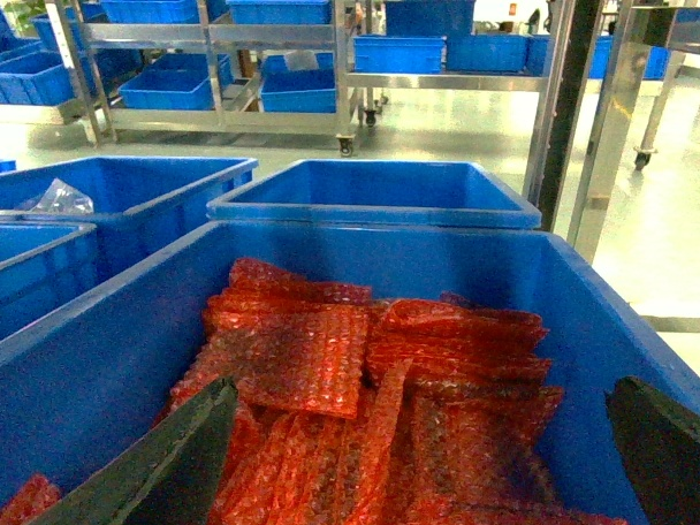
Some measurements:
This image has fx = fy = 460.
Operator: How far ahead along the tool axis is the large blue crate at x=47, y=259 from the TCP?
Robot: 28 centimeters
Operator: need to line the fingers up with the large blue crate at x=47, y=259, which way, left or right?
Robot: left
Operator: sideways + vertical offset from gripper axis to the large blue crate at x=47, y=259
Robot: left: 30 centimeters / down: 11 centimeters
